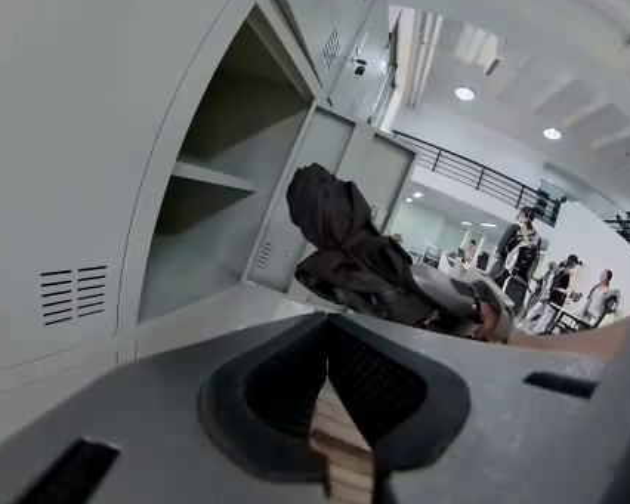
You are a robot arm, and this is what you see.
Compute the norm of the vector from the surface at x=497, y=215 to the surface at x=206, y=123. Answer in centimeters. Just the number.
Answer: 676.3
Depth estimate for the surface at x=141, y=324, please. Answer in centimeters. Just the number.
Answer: 25.7
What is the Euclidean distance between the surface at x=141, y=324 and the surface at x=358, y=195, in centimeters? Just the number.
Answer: 32.1
